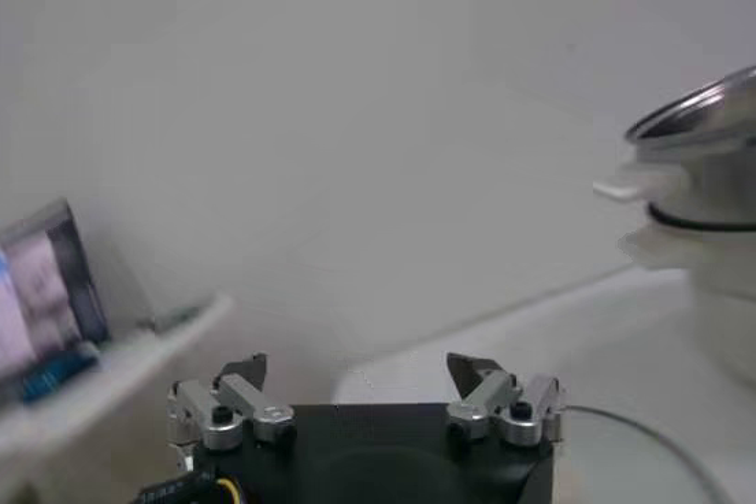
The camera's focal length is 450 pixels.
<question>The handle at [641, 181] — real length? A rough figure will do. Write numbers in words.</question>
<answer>seventy-two millimetres</answer>
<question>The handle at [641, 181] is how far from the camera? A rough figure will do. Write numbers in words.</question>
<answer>three hundred thirty-nine millimetres</answer>
